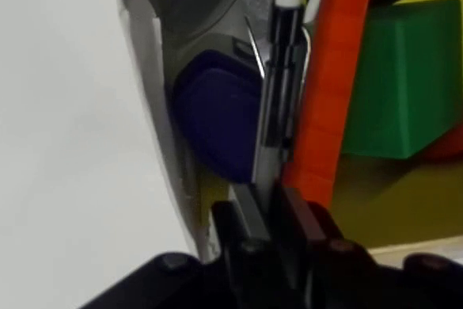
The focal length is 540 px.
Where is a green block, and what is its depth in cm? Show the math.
Position in the image: (407, 103)
Edge pixels: (400, 158), (417, 3)
Apparent span = sqrt((417 - 400)^2 + (158 - 3)^2) = 156 px
Real span: about 5.6 cm
Distance = focal length * real span / apparent span = 540 * 5.6 / 156 = 19.4 cm
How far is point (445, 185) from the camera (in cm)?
25.3
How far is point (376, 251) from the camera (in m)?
0.228
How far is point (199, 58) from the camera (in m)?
0.242
